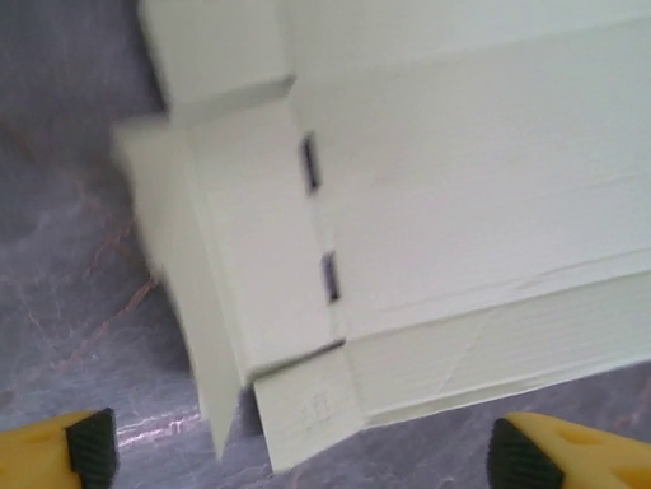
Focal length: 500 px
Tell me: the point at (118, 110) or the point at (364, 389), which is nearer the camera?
The point at (118, 110).
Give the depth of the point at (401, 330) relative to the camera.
21.2 cm.
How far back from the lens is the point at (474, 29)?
19.1 cm.
